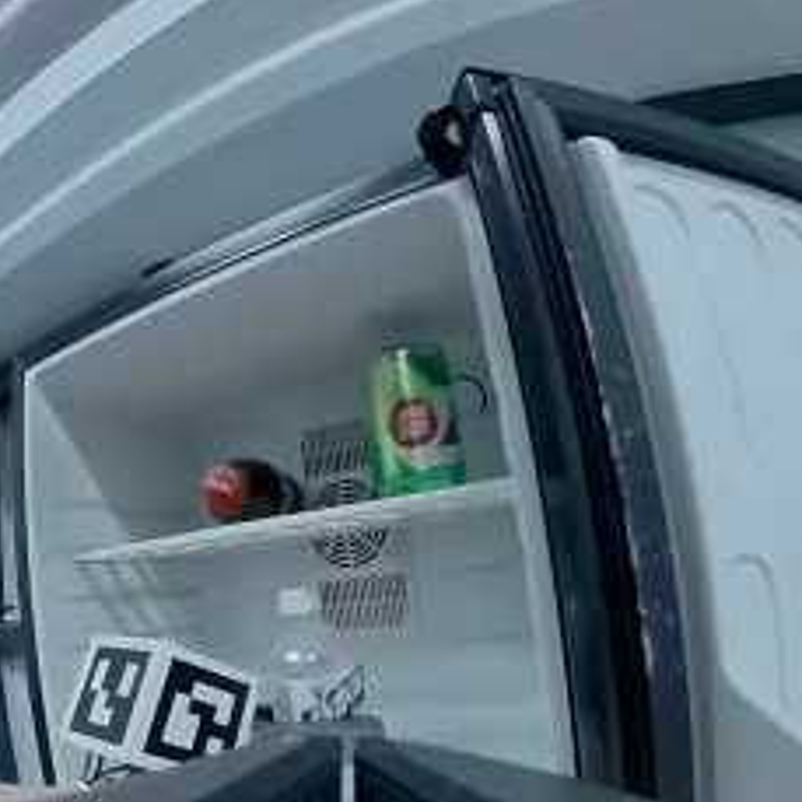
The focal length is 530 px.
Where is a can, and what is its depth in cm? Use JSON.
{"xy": [411, 386], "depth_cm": 34.7}
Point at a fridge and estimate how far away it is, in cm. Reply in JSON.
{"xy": [716, 576], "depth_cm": 16.7}
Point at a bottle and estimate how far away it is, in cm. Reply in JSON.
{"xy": [320, 681], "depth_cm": 34.7}
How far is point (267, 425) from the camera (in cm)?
52.5
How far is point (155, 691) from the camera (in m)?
0.242
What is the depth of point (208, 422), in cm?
52.5
